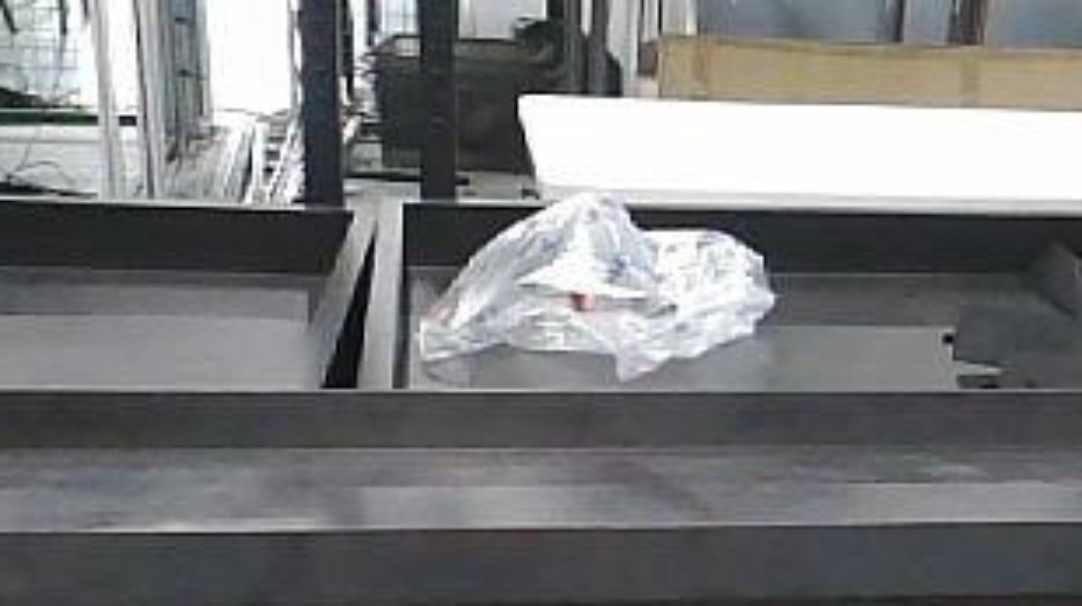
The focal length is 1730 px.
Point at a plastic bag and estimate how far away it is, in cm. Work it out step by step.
Location: (572, 278)
Endpoints: (463, 271), (773, 304)
Size in the image = sqrt((773 - 463)^2 + (304 - 271)^2) = 312 px
Real size ≈ 28.3 cm
Depth = focal length * real size / size in the image = 1730 * 28.3 / 312 = 156.9 cm
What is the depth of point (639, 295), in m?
1.458
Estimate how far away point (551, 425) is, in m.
1.043
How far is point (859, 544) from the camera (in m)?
0.812
